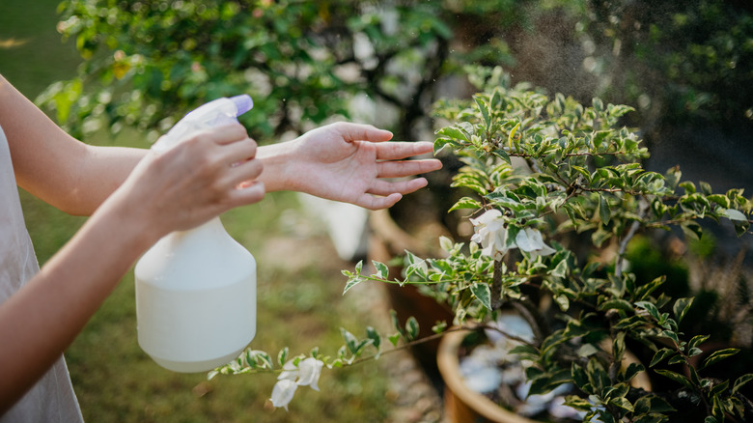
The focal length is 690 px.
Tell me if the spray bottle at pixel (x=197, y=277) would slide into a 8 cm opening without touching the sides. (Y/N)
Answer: N
